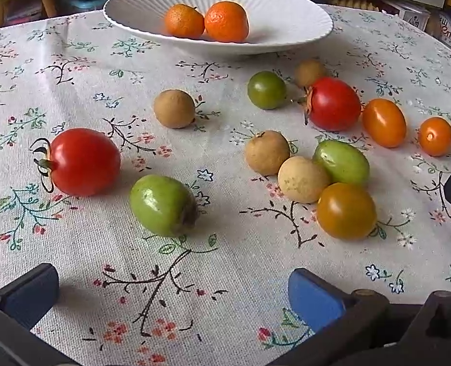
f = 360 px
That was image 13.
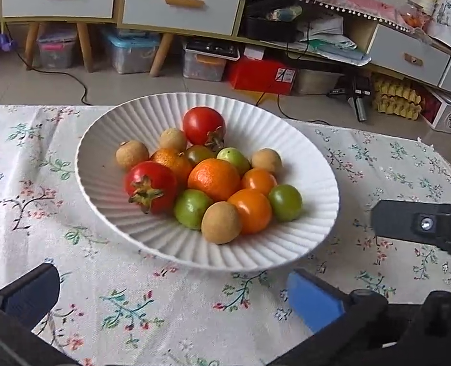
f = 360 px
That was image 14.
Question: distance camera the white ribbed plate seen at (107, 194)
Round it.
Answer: about 24 centimetres

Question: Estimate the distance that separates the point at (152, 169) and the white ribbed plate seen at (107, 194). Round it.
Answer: about 4 centimetres

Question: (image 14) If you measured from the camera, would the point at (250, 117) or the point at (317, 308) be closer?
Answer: the point at (317, 308)

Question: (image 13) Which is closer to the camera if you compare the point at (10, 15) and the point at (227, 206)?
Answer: the point at (227, 206)

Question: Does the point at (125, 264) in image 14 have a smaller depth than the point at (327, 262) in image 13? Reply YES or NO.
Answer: NO

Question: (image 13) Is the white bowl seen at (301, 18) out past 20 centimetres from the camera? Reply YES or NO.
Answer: YES

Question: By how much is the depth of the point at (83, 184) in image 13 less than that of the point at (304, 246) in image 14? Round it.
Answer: 7 centimetres

